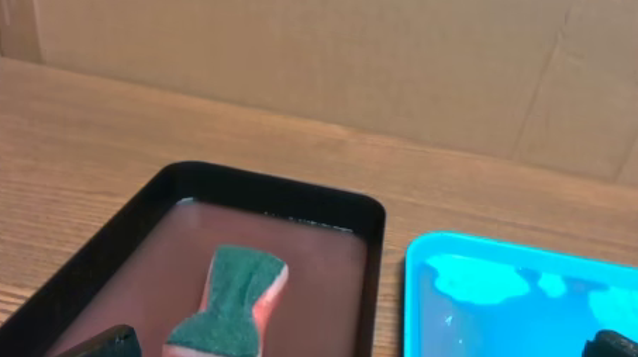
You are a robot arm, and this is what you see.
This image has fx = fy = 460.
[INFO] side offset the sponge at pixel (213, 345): Left by 8.3 centimeters.
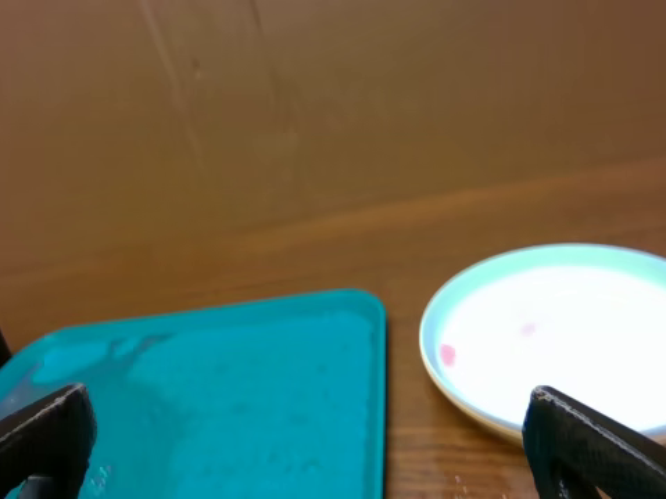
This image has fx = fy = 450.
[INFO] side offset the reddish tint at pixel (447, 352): Right by 10.2 centimeters.
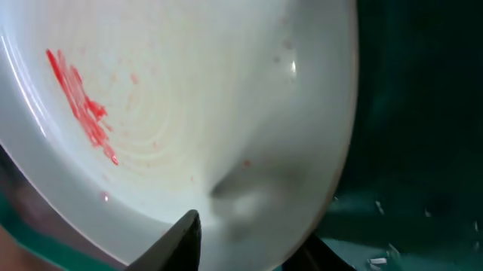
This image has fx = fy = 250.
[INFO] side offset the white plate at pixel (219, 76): Left by 0.7 centimeters.
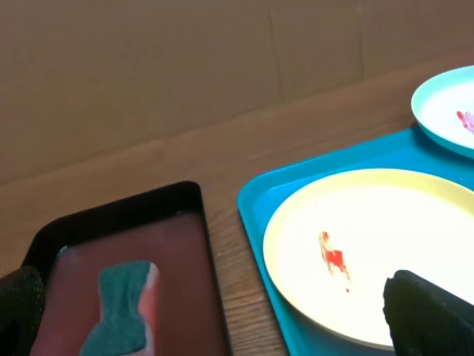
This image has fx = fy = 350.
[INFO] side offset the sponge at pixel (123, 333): Left by 6.8 centimeters.
